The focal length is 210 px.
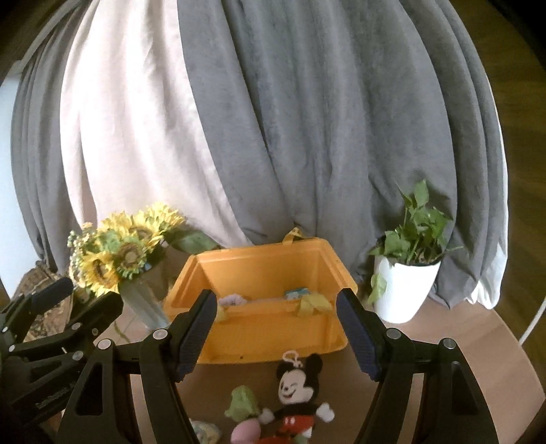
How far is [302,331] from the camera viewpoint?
1.011 feet

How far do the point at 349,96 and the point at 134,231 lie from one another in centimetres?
43.9

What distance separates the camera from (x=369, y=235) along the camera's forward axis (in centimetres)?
46.0

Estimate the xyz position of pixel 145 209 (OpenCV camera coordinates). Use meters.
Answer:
(-0.318, -0.061, 0.440)

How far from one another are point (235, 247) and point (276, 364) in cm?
28.6

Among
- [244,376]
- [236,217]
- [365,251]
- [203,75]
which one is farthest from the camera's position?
[236,217]

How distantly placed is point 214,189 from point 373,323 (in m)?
0.47

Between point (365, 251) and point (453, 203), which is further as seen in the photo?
point (365, 251)

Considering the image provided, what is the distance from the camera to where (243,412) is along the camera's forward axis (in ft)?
0.69

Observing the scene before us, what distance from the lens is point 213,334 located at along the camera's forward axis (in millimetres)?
299

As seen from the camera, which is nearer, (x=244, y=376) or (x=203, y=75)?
(x=244, y=376)

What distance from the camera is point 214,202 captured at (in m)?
0.47

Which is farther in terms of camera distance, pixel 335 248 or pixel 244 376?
pixel 335 248

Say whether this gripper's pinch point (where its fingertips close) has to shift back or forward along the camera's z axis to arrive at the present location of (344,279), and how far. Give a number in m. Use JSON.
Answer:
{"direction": "forward", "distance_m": 0.177}

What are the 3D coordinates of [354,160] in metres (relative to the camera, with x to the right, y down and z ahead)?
(0.141, -0.134, 0.346)

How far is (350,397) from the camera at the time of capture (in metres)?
0.24

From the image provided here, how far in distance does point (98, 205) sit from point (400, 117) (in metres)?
0.73

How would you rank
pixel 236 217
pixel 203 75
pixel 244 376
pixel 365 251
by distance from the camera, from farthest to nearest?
1. pixel 236 217
2. pixel 365 251
3. pixel 203 75
4. pixel 244 376

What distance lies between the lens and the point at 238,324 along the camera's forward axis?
0.939 ft

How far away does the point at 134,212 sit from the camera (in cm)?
42.1

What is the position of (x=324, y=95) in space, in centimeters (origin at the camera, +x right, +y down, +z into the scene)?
(9.0, -26.3, 32.7)

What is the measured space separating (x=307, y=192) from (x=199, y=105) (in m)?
0.32

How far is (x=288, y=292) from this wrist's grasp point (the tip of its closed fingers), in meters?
0.33

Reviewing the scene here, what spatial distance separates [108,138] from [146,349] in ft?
1.72

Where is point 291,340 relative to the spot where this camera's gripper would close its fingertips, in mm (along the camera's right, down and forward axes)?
(23, 138, 188)

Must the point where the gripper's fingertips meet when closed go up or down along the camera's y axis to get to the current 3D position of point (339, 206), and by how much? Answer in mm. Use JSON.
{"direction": "up", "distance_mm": 91}

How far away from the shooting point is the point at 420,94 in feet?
0.83
